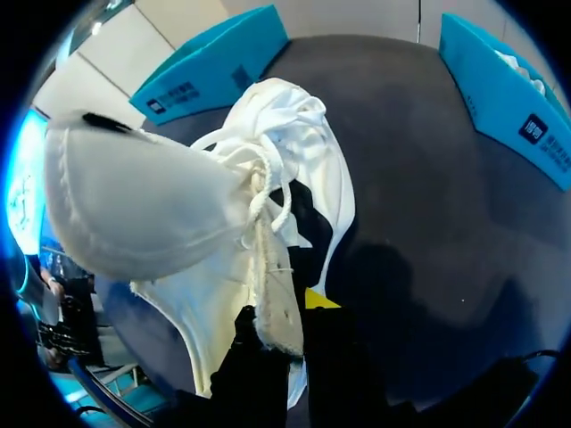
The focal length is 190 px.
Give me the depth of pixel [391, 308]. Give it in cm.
Approx. 15.6 cm.
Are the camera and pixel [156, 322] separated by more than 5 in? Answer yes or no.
Yes.
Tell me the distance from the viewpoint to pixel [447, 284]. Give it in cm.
Approx. 14.2 cm.
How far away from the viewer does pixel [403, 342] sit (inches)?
Approx. 5.5 in.
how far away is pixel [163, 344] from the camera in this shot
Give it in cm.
Approx. 21.2 cm.
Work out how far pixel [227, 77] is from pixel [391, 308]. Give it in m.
Approx. 0.402 m.
